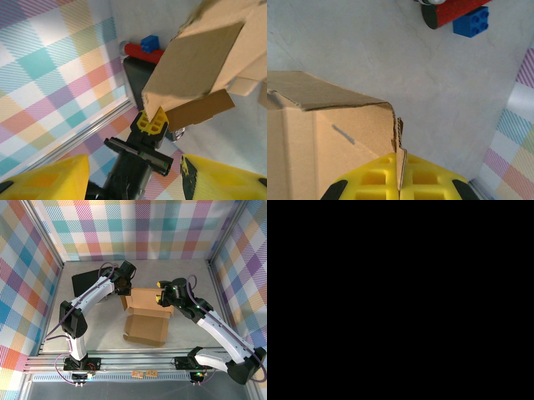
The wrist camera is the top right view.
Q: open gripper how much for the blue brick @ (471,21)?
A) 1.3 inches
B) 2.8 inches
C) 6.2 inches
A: A) 1.3 inches
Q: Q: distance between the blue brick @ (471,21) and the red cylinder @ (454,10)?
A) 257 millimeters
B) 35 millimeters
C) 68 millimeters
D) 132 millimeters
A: B) 35 millimeters
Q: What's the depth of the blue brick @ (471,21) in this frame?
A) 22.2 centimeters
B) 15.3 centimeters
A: A) 22.2 centimeters
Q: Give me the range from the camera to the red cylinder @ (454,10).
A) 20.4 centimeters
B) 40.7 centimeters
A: A) 20.4 centimeters
